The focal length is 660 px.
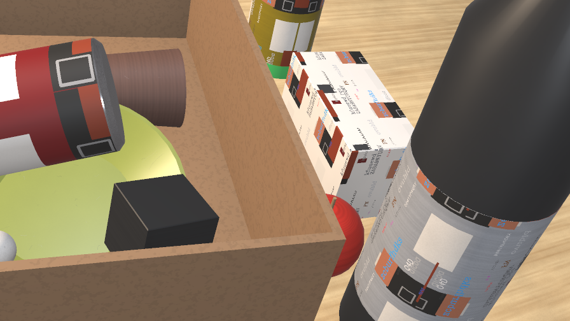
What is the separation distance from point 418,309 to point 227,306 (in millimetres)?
113

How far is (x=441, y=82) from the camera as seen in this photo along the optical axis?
32.8 cm

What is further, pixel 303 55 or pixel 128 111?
pixel 303 55

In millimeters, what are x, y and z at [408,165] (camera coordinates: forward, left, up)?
(359, -67, -3)

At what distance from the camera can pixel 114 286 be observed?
320 millimetres

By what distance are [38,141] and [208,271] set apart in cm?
14.0

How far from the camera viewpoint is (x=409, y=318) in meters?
0.392

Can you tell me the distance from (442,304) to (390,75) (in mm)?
375

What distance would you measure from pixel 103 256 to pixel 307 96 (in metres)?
0.270

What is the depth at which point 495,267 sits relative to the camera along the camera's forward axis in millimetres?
356

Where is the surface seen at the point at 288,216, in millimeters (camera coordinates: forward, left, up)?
(413, -2, -35)

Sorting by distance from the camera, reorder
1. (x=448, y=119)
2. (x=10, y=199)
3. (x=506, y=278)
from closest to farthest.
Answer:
(x=448, y=119), (x=506, y=278), (x=10, y=199)

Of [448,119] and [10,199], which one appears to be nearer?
[448,119]

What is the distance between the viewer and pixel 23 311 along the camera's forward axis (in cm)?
31.3

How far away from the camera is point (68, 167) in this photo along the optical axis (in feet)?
1.560

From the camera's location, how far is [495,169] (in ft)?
1.028

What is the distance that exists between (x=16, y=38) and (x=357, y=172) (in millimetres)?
352

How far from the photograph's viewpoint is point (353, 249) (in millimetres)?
453

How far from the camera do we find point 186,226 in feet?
1.253

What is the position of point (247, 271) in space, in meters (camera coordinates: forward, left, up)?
(0.342, 0.019, -0.057)

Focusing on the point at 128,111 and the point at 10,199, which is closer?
the point at 10,199

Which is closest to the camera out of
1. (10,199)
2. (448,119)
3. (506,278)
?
(448,119)

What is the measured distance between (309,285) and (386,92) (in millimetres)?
226
